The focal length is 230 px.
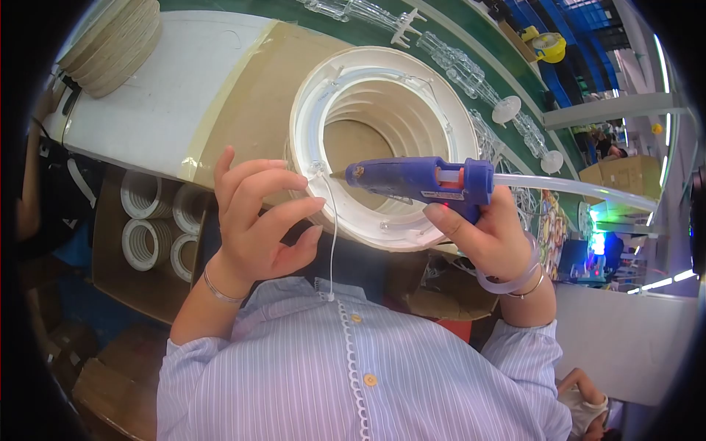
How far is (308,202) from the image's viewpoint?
15.5 centimetres

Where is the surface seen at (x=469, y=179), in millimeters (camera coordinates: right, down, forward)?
(60, -24, 116)

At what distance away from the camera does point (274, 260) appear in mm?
174

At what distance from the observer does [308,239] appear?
165 millimetres

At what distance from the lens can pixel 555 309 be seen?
0.215 metres

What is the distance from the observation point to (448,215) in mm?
150

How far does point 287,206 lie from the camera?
0.466ft

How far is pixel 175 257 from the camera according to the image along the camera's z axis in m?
0.738

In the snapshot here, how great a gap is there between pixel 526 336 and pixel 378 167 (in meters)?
0.278

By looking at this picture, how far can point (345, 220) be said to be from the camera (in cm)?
21.4

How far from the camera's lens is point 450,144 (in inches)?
10.08

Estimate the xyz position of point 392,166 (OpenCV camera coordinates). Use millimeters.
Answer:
(20, -36, 144)

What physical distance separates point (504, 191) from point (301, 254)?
6.26 inches

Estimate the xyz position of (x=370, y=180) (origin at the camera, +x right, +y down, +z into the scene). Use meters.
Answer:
(0.006, -0.030, 0.160)

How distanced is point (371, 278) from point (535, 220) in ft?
1.959
